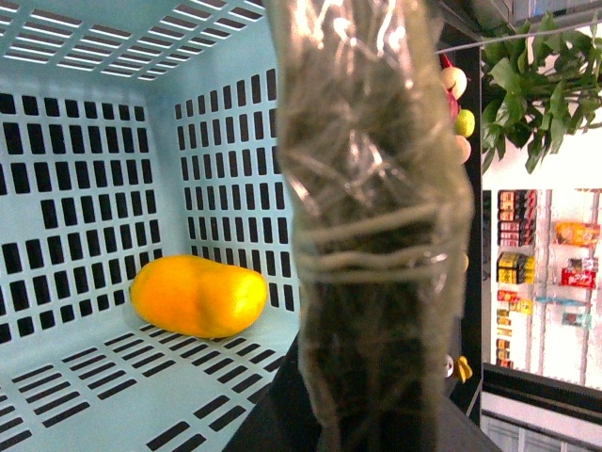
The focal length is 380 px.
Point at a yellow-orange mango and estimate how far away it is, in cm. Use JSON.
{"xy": [198, 297], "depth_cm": 29.5}
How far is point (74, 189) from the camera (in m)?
0.287
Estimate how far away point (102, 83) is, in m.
0.297
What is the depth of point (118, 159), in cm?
31.3
